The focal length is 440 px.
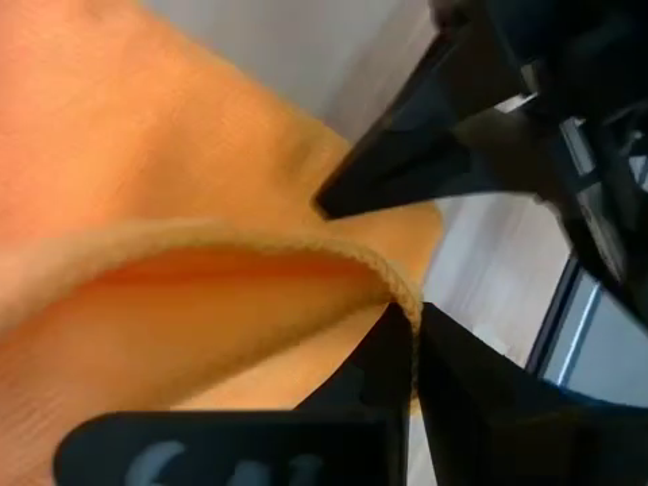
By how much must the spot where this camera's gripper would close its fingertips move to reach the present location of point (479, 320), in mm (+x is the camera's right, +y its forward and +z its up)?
(60, 113, -20)

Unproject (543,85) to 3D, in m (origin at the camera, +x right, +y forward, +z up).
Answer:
(0.060, 0.115, 0.043)

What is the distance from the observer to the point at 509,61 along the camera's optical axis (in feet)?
0.37

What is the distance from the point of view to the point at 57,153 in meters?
0.13

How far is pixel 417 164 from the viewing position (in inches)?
5.50

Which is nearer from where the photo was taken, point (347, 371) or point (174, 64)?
point (347, 371)

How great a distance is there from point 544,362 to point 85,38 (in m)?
0.27

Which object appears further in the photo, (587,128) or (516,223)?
(516,223)

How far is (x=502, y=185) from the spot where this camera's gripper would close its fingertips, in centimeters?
5.9

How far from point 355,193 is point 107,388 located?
0.318 ft

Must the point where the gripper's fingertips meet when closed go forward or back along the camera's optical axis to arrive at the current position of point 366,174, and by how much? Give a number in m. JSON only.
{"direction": "forward", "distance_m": 0.039}

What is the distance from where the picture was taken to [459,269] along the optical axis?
210mm

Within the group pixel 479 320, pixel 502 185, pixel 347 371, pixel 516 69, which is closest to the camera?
pixel 347 371

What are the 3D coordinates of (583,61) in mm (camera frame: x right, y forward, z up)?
(69, 109, 48)

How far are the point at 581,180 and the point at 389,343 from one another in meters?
0.09

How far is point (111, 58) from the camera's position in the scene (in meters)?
0.14

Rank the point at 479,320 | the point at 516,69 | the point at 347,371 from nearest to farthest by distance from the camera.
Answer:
the point at 347,371, the point at 516,69, the point at 479,320

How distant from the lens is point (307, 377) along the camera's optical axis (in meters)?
0.15

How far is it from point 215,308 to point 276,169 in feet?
0.17

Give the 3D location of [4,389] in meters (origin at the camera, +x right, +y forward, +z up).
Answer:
(-0.085, 0.125, -0.039)

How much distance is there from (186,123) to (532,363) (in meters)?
0.22

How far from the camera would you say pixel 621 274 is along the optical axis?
136 mm

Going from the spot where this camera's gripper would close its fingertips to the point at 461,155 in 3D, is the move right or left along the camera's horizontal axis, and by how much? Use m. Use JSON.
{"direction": "right", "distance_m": 0.022}

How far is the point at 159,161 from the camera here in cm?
14.3

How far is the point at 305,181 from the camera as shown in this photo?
16.6 cm

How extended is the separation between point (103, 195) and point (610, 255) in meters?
0.16
